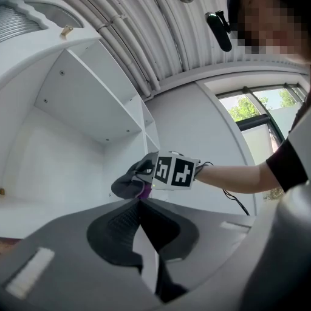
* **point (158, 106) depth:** 52.7 inches.
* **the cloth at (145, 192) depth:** 12.3 inches.
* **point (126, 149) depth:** 15.9 inches.
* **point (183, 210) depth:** 3.1 inches.
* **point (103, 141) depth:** 16.8 inches.
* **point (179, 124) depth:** 43.3 inches.
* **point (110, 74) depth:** 14.6 inches.
